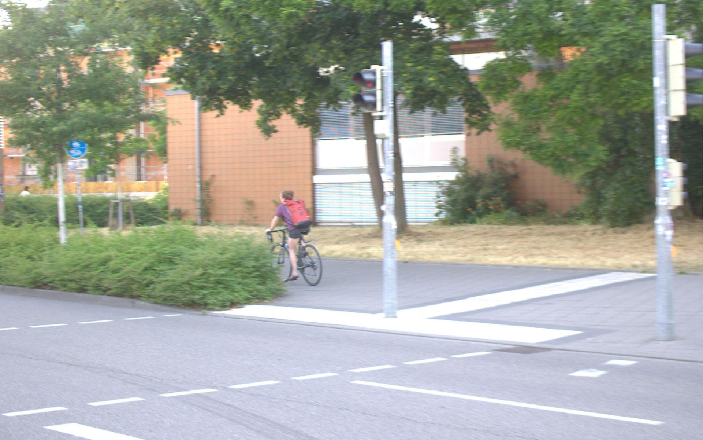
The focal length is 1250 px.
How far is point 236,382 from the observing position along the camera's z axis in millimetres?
10980

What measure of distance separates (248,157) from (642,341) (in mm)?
31965

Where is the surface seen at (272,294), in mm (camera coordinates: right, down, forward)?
(-1145, 1160, 18624)

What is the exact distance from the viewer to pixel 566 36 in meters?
21.6

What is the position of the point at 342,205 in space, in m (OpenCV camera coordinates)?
(-0.22, -0.33, 42.41)

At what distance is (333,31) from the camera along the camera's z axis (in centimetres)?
2420

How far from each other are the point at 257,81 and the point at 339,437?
2136cm

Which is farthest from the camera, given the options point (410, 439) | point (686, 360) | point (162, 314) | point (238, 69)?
point (238, 69)

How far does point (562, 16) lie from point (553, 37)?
38 centimetres

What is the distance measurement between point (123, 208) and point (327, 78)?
22.3 m

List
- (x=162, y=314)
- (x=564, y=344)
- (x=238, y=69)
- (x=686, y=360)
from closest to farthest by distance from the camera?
(x=686, y=360) → (x=564, y=344) → (x=162, y=314) → (x=238, y=69)

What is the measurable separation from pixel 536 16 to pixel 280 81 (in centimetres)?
826

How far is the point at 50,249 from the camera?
23.4m

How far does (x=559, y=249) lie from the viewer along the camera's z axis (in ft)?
78.1

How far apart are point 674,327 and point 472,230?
17.6 metres

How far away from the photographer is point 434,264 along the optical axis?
23.3 metres

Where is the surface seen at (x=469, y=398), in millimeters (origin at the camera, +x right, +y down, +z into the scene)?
(959, 1445, 9975)

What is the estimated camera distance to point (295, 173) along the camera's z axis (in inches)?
1705

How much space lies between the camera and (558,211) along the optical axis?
37.6m

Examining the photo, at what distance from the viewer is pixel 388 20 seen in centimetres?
2497

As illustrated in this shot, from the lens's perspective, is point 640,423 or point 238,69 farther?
point 238,69

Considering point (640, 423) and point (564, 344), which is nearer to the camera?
point (640, 423)

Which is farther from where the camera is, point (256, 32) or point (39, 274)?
point (256, 32)
